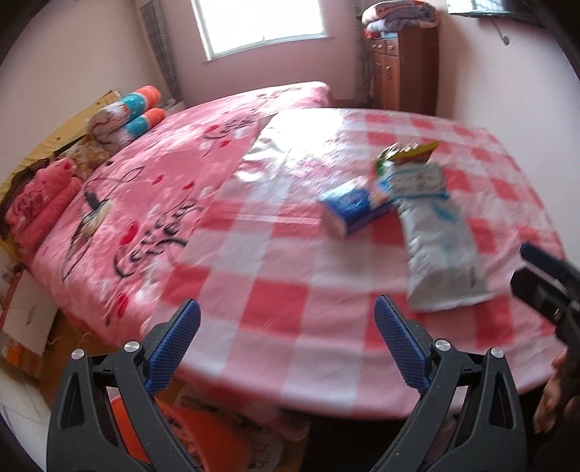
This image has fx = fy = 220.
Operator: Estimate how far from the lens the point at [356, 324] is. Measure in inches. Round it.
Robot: 7 in
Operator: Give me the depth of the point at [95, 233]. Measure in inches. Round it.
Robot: 22 in
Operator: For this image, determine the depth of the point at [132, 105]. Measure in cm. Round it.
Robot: 126 cm
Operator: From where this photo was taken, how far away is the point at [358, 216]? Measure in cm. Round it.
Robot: 23 cm
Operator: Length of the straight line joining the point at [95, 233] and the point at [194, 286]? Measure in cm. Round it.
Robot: 67 cm
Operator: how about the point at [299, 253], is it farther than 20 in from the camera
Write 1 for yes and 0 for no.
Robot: 0
